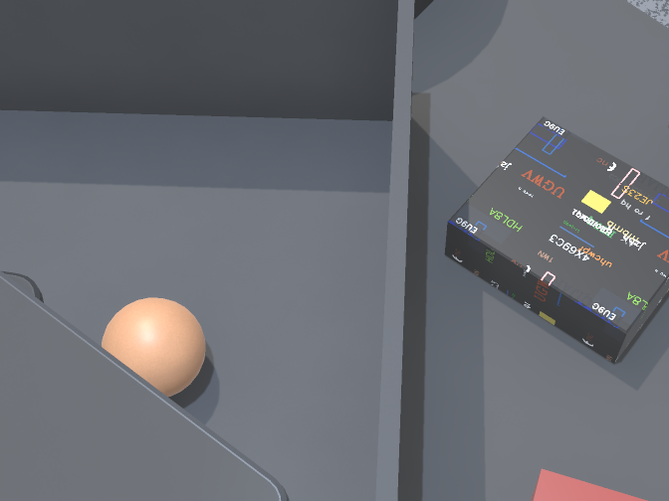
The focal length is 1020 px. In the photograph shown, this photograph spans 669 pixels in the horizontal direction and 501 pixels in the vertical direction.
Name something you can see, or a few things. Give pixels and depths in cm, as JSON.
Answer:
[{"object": "ball", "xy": [157, 343], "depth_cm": 38.6}, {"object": "box", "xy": [577, 237], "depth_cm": 41.8}]

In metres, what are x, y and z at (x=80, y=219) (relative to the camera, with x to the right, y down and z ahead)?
(-0.114, -0.014, 0.464)

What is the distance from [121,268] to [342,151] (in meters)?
0.114

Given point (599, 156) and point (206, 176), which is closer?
point (599, 156)

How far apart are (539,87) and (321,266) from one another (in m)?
0.148

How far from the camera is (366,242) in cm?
45.1

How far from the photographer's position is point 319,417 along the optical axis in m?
0.407

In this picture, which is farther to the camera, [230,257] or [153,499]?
[230,257]

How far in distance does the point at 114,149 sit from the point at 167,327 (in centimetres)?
12.9

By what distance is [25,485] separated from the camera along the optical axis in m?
0.312

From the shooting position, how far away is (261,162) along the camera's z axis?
47.7 centimetres

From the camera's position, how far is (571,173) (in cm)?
43.6

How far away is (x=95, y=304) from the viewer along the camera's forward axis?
0.440 m

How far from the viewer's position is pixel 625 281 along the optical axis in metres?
0.406

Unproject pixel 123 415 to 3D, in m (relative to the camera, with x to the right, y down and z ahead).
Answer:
(-0.065, 0.051, 0.317)

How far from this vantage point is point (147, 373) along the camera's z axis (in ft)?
1.268

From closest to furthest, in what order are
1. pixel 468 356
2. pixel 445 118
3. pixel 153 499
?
pixel 153 499 < pixel 468 356 < pixel 445 118

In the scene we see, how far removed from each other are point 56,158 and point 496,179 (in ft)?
0.673
